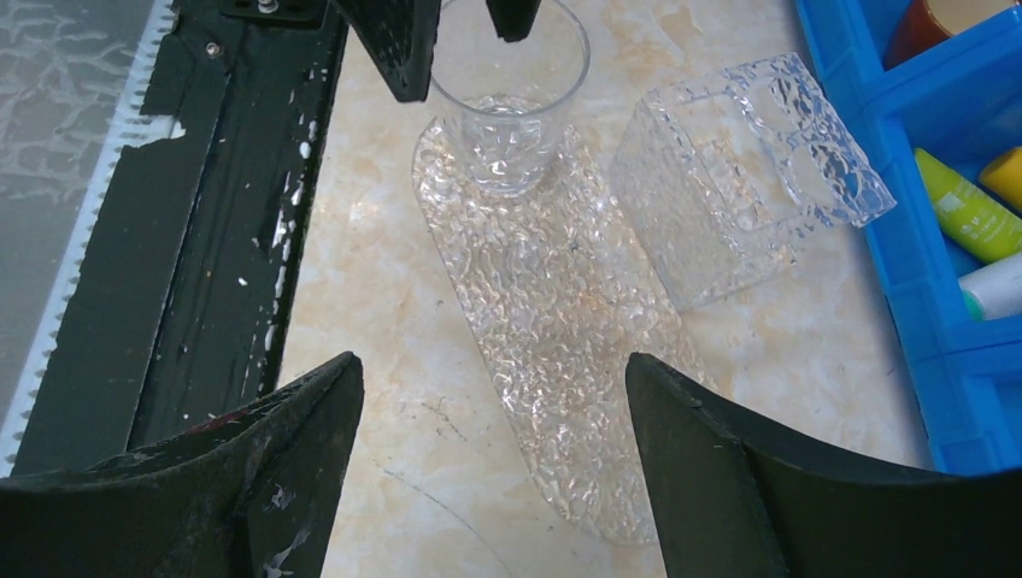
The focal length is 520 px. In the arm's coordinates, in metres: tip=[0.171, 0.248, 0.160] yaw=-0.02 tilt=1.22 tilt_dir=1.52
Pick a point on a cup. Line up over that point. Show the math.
Cup: pixel (505, 83)
Where the gripper would land: (481, 421)
Gap right in the picture ≈ 0.012 m
Gap up in the picture ≈ 0.217 m
Picture right, in the arm's axes = (cos(yaw), sin(yaw)) = (cos(-0.02), sin(-0.02)) = (1.000, -0.020)
Picture up, in the arm's axes = (-sin(yaw), cos(yaw)) = (0.020, 1.000)
Move = gap right × picture right + gap up × picture up = 0.012 × (1.000, -0.020) + 0.217 × (0.020, 1.000) = (0.016, 0.217) m
New position = tip + move = (0.171, 0.248) + (0.016, 0.217) = (0.187, 0.465) m
Distance to move = √(0.016² + 0.217²) = 0.218 m
Lined up before moving (within 0.02 m)? 0.218 ≥ 0.02, so no
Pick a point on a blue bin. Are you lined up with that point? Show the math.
Blue bin: pixel (938, 105)
Where the gripper would land: (481, 421)
Gap right in the picture ≈ 0.254 m
Gap up in the picture ≈ 0.168 m
Picture right, in the arm's axes = (cos(yaw), sin(yaw)) = (cos(-0.02), sin(-0.02)) = (1.000, -0.020)
Picture up, in the arm's axes = (-sin(yaw), cos(yaw)) = (0.020, 1.000)
Move = gap right × picture right + gap up × picture up = 0.254 × (1.000, -0.020) + 0.168 × (0.020, 1.000) = (0.257, 0.163) m
New position = tip + move = (0.171, 0.248) + (0.257, 0.163) = (0.428, 0.411) m
Distance to move = √(0.257² + 0.163²) = 0.304 m
Lined up (within 0.02 m)? 0.304 ≥ 0.02, so no
